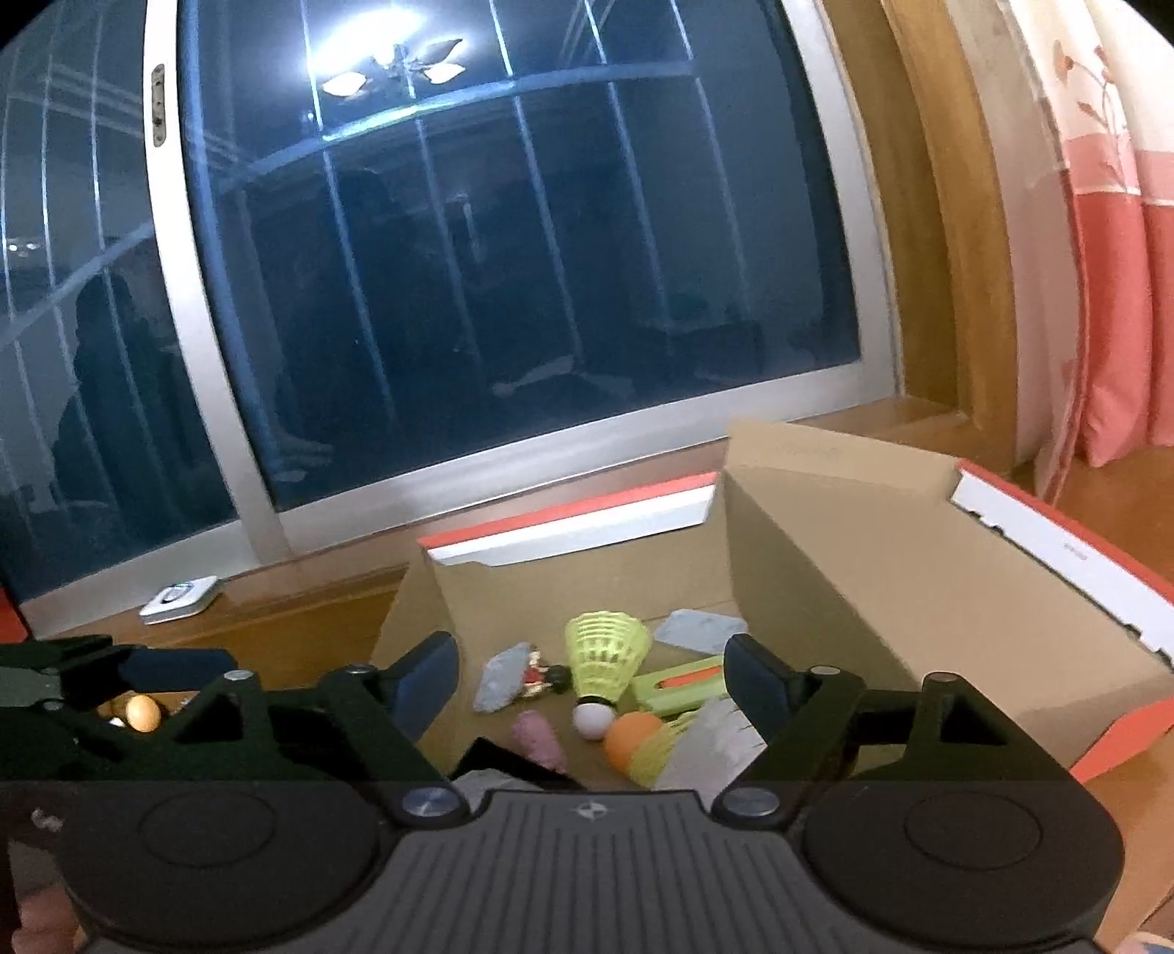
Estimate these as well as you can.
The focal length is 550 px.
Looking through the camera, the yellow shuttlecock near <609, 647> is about 0.367 m away.
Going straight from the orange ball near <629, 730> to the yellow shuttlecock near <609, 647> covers 0.074 m.
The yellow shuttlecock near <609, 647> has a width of 0.053 m.
